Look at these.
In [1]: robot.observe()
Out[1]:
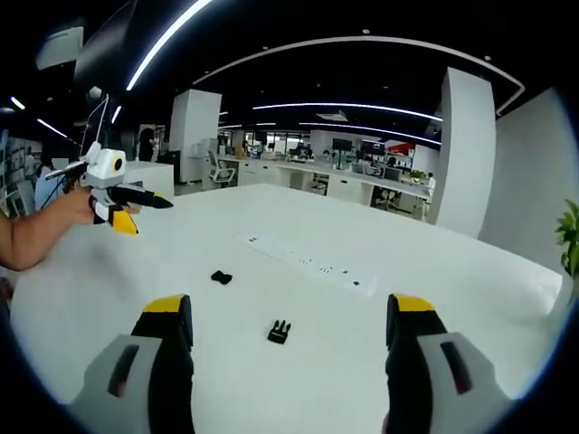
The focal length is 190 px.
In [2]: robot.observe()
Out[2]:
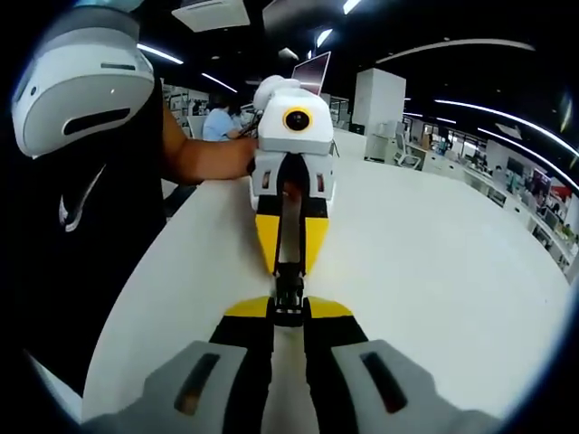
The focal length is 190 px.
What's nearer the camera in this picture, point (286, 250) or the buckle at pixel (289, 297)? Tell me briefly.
the buckle at pixel (289, 297)
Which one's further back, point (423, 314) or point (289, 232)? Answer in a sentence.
It would be point (289, 232).
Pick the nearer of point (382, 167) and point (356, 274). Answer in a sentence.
The closer one is point (356, 274).
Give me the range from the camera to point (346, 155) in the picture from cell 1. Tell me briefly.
453.4 centimetres or so.
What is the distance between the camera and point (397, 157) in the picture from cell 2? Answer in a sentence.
The depth is 283.2 centimetres.
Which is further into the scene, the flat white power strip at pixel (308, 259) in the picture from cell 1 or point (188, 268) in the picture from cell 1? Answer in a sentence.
It would be the flat white power strip at pixel (308, 259) in the picture from cell 1.
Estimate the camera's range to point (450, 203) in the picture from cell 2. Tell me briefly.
35.7 centimetres from the camera.
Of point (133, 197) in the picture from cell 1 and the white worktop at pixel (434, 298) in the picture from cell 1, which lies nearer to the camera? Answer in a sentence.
The white worktop at pixel (434, 298) in the picture from cell 1 is in front.
